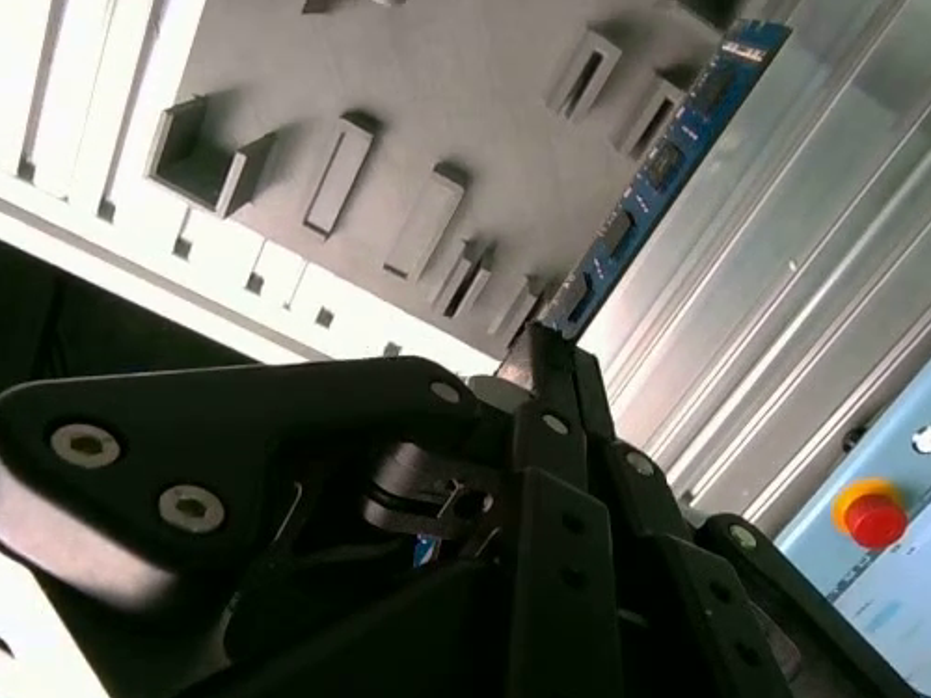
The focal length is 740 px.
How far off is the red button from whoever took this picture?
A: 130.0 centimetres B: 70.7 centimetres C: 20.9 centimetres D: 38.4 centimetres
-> D: 38.4 centimetres
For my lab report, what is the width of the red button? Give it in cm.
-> 2.9 centimetres
